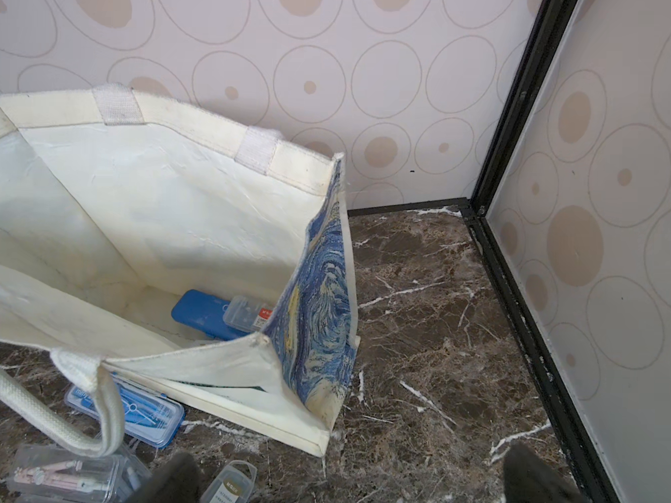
my fingertips and the blue case at [205, 313], less than 200 millimetres apart?
No.
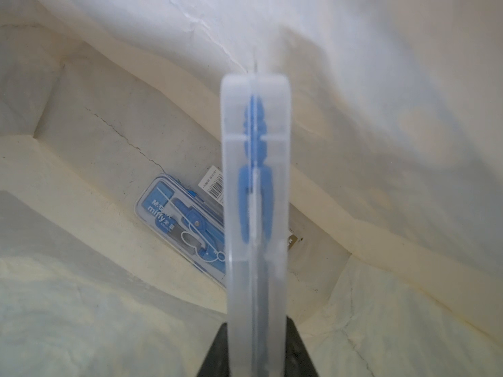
my fingertips and the bag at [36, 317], less than 70 millimetres apart?
No.
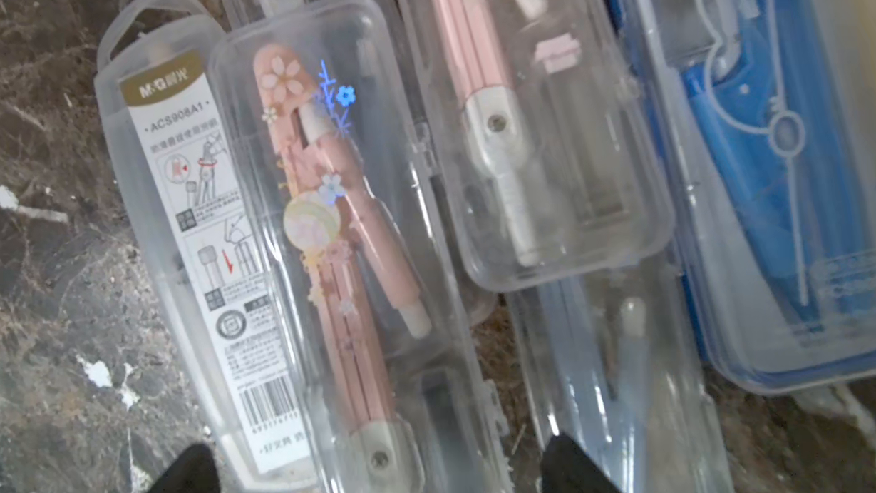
my fingertips and the pink compass case at [361, 286], less than 50 millimetres apart?
Yes.
